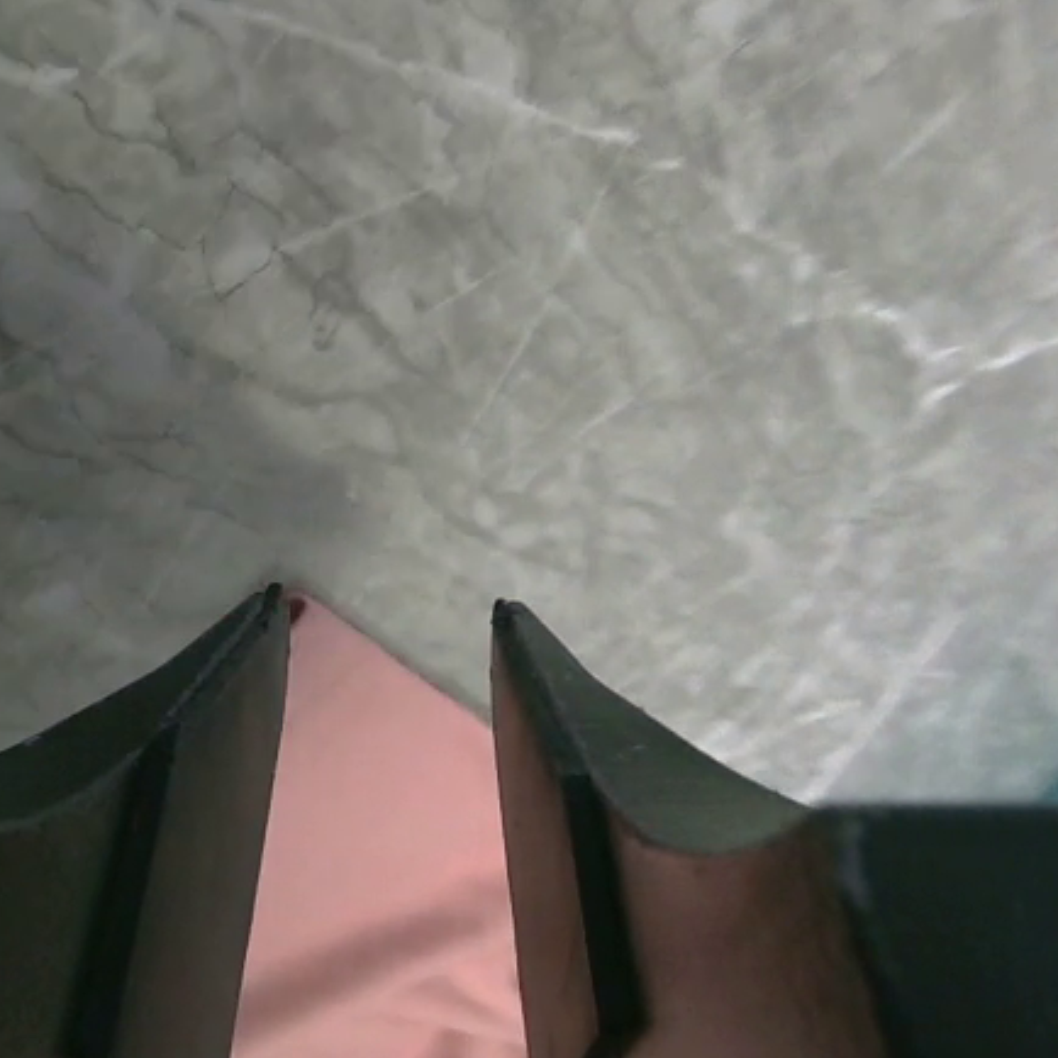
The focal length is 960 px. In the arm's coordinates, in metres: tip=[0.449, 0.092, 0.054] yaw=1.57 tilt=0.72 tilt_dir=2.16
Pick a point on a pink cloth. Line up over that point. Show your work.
Pink cloth: at (383, 947)
Going straight down, the gripper lands at: (272, 515)
Error right in the picture ≈ 0.023 m
Error up in the picture ≈ -0.146 m
Picture right, in the arm's axes = (cos(yaw), sin(yaw)) = (cos(1.57), sin(1.57)) = (0.001, 1.000)
Picture up, in the arm's axes = (-sin(yaw), cos(yaw)) = (-1.000, 0.001)
Move = error right · picture right + error up · picture up = 0.023 · (0.001, 1.000) + (-0.146) · (-1.000, 0.001) = (0.146, 0.023) m
Target = tip + move = (0.449, 0.092) + (0.146, 0.023) = (0.595, 0.115) m
Distance to move = √(0.146² + 0.023²) = 0.148 m
Lined up to begin with (within 0.02 m)? 0.148 ≥ 0.02, so no
